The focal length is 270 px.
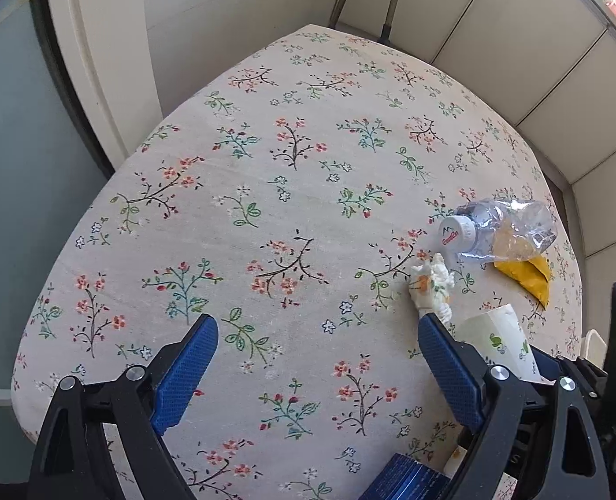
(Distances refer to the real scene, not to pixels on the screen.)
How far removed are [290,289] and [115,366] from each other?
5.52 inches

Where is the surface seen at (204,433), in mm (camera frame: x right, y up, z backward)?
(-69, -120, -138)

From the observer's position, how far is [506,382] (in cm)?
5.9

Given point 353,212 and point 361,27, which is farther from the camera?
point 361,27

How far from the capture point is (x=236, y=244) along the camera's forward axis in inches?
7.40

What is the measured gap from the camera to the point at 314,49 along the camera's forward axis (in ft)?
0.977

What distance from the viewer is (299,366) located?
16.8cm

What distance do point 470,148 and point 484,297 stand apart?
0.185m

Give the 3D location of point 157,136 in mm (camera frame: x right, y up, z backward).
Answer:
(-136, 100, -201)

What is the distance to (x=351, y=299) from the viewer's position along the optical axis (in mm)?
190

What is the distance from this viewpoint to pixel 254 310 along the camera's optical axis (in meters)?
0.176

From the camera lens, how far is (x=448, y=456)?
0.157 meters

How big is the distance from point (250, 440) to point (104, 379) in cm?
11.0

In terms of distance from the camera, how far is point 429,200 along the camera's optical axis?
0.788 feet

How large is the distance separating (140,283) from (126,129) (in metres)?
0.145

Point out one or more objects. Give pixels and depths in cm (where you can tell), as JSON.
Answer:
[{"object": "twisted tissue", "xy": [431, 283], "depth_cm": 18.0}, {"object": "paper cup", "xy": [498, 345], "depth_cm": 13.6}, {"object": "dark blue packet", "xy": [401, 497]}, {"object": "yellow wrapper", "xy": [527, 276], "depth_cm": 22.6}, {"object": "crushed plastic bottle", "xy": [495, 231], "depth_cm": 21.6}]

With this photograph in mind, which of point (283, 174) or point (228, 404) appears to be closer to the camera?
point (228, 404)

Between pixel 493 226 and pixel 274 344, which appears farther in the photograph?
pixel 493 226
